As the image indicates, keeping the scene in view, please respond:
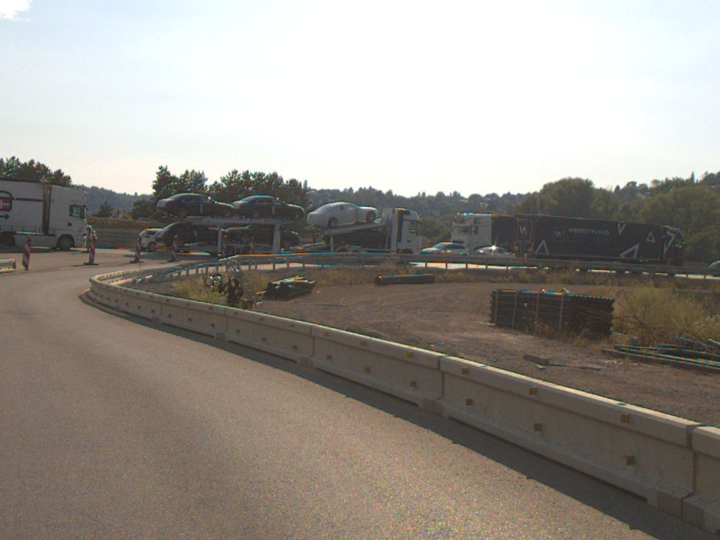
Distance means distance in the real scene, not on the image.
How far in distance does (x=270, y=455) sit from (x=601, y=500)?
2.43 metres

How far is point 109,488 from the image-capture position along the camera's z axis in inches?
273

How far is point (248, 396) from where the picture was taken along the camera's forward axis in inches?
431

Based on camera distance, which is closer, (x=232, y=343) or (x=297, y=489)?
(x=297, y=489)

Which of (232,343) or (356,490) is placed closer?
(356,490)

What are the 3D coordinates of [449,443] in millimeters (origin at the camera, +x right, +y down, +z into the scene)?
(685, 1273, 8827)

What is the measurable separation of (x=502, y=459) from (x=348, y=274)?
58694 millimetres

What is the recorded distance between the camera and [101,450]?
8.25 meters

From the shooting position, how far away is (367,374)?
12.3 meters

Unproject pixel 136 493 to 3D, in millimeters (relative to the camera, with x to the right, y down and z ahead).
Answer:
(-1385, 1316, 6927)

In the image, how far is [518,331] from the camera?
99.9 feet

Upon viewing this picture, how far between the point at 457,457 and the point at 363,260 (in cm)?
6224

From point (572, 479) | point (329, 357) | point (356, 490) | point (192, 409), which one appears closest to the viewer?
point (356, 490)

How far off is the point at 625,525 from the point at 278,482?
220cm

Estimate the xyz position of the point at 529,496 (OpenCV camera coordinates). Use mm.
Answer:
(1033, 1323, 7062)

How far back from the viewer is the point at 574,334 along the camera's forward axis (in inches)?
1089

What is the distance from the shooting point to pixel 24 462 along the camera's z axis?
307 inches

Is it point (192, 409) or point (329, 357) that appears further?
point (329, 357)

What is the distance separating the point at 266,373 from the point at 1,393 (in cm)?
335

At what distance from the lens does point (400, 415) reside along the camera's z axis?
399 inches

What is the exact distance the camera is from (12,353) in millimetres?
15071

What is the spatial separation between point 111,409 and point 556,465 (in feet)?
14.2

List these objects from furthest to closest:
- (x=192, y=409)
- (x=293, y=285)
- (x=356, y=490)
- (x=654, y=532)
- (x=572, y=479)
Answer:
(x=293, y=285)
(x=192, y=409)
(x=572, y=479)
(x=356, y=490)
(x=654, y=532)
